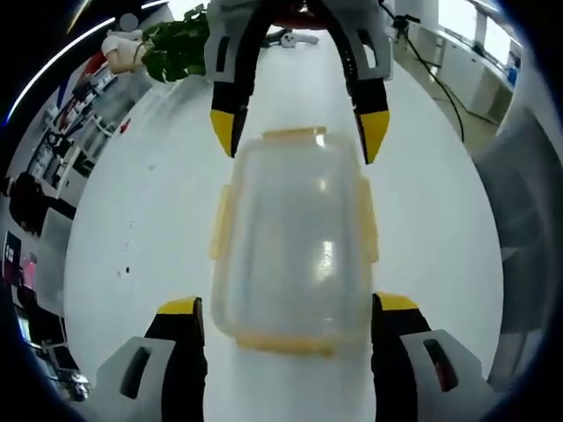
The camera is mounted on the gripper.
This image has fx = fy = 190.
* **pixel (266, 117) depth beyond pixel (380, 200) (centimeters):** 9.6
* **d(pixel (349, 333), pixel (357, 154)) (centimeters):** 21.5
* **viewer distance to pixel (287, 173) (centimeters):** 23.5
